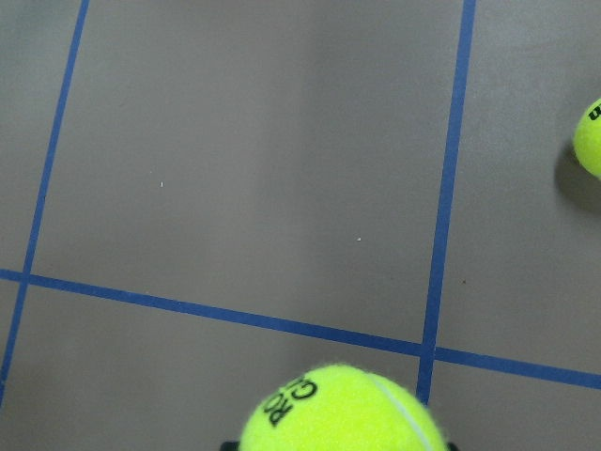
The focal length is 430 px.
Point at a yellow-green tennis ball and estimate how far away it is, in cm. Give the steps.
Location: (339, 408)
Endpoints: (256, 407), (424, 407)
Apparent size = 424 - 256 = 168 px
Physical size ~ 5.2 cm
Distance from the camera = focal length * physical size / apparent size = 430 * 5.2 / 168 = 13.3 cm
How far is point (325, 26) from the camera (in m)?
0.402
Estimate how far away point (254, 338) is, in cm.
37.4
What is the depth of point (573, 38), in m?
0.346
